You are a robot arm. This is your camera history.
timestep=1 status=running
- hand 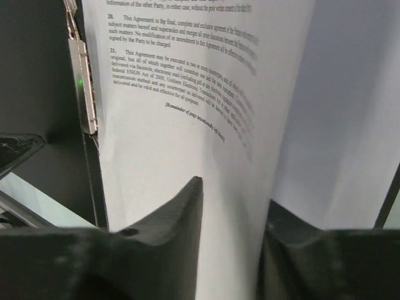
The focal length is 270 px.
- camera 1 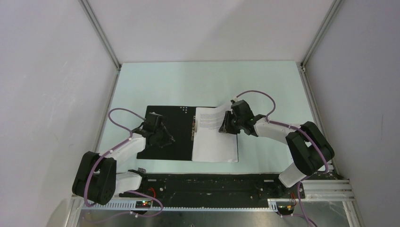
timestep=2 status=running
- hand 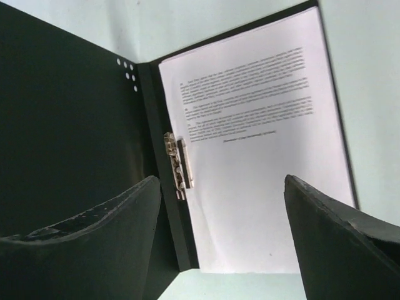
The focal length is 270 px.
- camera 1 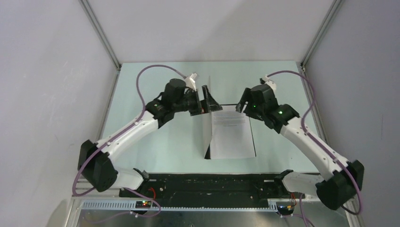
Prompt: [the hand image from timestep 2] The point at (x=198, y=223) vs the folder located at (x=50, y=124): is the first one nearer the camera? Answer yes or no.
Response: No.

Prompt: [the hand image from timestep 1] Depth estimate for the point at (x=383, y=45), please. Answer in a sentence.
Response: It's 10.5 cm away.

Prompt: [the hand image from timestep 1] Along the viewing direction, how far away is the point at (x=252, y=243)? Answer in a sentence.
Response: I'd estimate 9.4 cm.

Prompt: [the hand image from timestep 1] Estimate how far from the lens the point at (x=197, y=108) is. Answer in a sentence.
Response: The camera is 17.1 cm from the point at (x=197, y=108).

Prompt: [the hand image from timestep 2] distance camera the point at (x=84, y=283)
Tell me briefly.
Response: Roughly 7.1 cm.

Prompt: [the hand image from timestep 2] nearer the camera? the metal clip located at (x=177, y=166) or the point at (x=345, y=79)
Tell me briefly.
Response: the point at (x=345, y=79)

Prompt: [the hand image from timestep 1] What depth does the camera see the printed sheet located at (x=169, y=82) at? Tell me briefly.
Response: Depth: 17.9 cm.

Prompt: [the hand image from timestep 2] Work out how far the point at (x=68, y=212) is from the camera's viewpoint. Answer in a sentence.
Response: It's 24.8 cm away.

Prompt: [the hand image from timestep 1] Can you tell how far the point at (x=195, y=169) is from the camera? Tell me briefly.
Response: Close to 19.1 cm.

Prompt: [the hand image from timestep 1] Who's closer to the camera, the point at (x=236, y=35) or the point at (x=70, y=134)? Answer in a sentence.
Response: It looks like the point at (x=236, y=35) is nearer.

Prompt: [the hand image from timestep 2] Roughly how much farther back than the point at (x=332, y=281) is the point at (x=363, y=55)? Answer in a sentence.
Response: It's 18.3 cm farther away.

